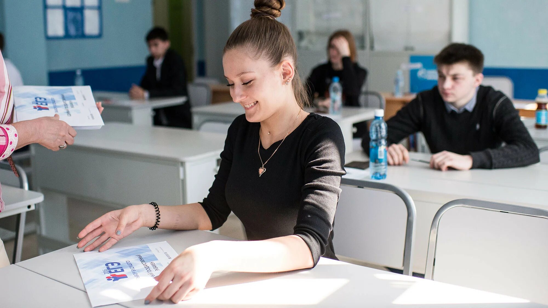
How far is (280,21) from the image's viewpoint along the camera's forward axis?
1.55m

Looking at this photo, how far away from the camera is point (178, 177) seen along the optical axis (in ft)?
7.69

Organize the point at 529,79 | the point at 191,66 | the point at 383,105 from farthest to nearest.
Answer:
the point at 191,66
the point at 529,79
the point at 383,105

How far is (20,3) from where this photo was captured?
5.25 metres

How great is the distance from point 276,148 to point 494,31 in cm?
512

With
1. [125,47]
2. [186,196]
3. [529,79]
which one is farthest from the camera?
[125,47]

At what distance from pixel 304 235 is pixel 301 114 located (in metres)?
0.43

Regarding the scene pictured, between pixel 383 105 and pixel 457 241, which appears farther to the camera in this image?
pixel 383 105

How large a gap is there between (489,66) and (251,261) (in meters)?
5.46

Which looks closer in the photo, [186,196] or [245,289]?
[245,289]

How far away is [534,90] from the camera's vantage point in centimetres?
554

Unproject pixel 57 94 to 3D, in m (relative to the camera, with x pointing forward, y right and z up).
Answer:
(1.84, -0.79, 0.22)

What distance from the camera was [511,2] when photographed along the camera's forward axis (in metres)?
5.56

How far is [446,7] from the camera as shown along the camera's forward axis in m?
5.84

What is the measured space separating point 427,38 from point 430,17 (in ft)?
0.80

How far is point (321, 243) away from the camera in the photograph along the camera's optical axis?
1234 mm

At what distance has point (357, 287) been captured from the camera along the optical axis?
1.12 meters

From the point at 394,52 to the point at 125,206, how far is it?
452 centimetres

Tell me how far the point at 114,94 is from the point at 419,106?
3.69 meters

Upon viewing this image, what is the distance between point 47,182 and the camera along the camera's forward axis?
9.56 ft

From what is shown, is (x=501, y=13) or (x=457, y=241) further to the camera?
(x=501, y=13)

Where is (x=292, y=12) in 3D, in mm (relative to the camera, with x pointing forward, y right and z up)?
(6910, 253, 1941)

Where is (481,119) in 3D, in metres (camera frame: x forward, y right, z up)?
(2.47, 1.02, 0.17)
